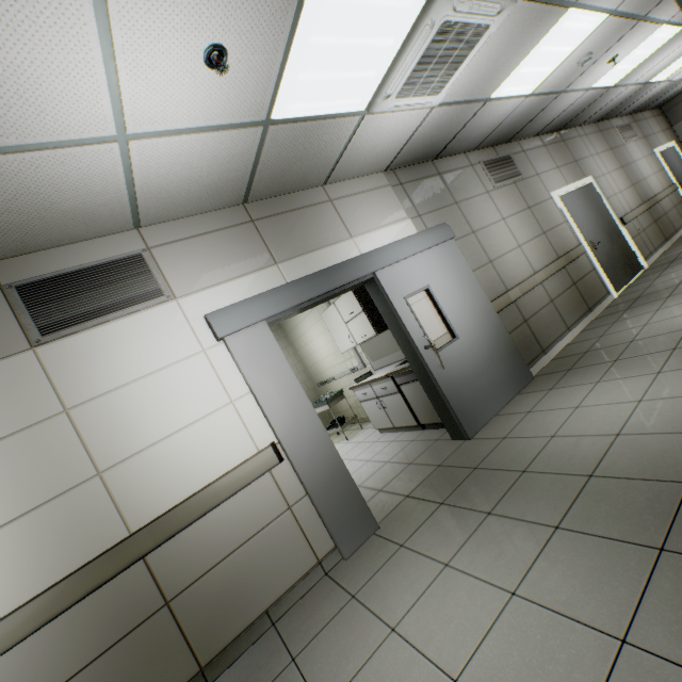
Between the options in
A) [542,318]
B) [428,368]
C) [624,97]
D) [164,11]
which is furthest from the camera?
[624,97]

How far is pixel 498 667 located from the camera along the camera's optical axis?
4.84 ft

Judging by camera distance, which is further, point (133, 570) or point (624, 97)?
point (624, 97)

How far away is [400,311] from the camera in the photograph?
380cm

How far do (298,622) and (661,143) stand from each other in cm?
1393

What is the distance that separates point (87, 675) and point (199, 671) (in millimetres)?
663

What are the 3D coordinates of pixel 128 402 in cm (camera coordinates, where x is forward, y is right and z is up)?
(256, -159, -46)

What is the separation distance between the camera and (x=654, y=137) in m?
9.45

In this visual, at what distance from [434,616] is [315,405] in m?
4.97

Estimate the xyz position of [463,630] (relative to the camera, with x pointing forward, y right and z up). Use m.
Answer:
(1.72, 0.61, -1.46)

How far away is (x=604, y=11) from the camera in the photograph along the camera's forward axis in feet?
11.8

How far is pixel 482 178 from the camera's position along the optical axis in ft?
17.5

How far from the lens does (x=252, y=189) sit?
3236mm

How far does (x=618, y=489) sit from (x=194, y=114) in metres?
3.48

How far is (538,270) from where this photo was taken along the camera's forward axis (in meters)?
5.31

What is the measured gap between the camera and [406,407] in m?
4.85

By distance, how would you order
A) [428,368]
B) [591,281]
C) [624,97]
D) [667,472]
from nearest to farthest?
[667,472], [428,368], [591,281], [624,97]

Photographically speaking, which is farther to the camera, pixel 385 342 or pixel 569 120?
pixel 569 120

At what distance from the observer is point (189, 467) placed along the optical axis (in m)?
2.61

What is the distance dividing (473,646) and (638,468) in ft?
4.80

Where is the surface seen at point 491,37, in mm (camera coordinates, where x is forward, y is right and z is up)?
(3002, 1327, 2669)

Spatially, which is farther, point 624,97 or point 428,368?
point 624,97

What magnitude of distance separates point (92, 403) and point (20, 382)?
45cm
